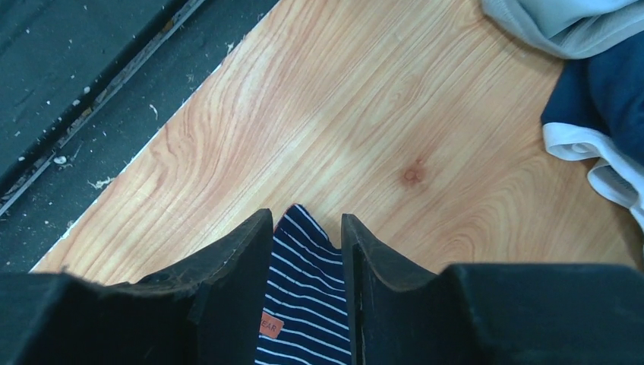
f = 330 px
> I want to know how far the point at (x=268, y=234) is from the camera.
0.143 meters
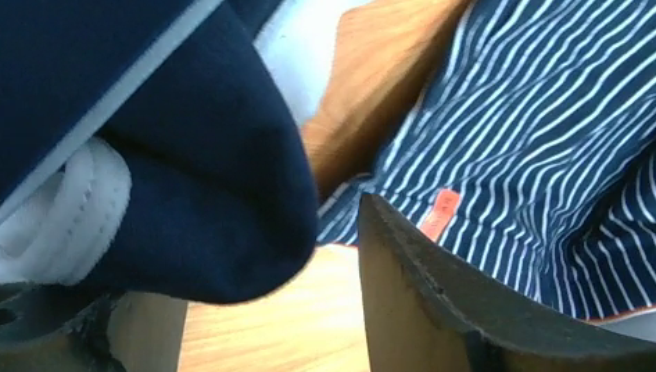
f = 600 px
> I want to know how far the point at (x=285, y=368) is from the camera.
0.257 meters
